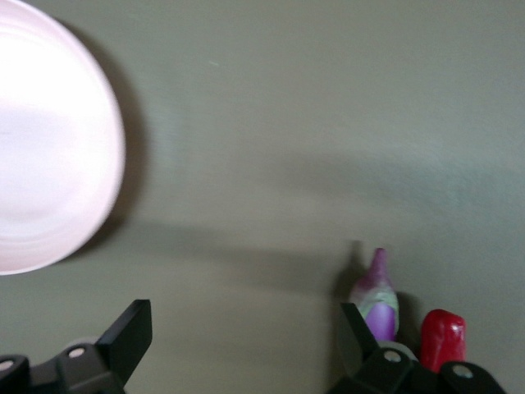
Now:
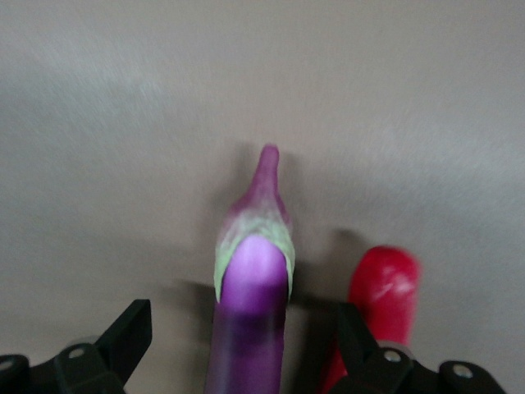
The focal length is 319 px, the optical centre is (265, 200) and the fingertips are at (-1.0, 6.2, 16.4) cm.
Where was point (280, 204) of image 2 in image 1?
[390, 283]
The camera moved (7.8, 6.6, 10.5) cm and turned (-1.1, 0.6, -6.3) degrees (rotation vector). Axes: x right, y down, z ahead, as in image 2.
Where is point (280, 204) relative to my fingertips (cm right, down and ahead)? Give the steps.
In image 1: (390, 283)
Lens distortion: small
Without the rotation = (390, 283) rotated by (1.1, -0.6, 6.3) degrees = (376, 289)
Parallax in x = 376 - 280 = 96 px
Pixels from centre = 376 - 265 = 111 px
Depth = (focal length × move right - pixels from centre × move ahead) / parallax = (319 × 7.8 - 111 × 10.5) / 96 = (2488.2 - 1165.5) / 96 = 1322.7 / 96 = 13.8 cm
Right of the camera = (x - centre x) × depth / focal length = (280 - 265) × 13.8 / 319 = 0.6 cm
Down from the camera = (y - centre y) × depth / focal length = (204 - 200) × 13.8 / 319 = 0.2 cm
Offset = (right, down, depth) - fingertips = (0.6, 0.2, 13.8) - (-1.0, 6.2, 16.4) = (1.6, -6.0, -2.6) cm
If I closed now, would that point be between the fingertips? no
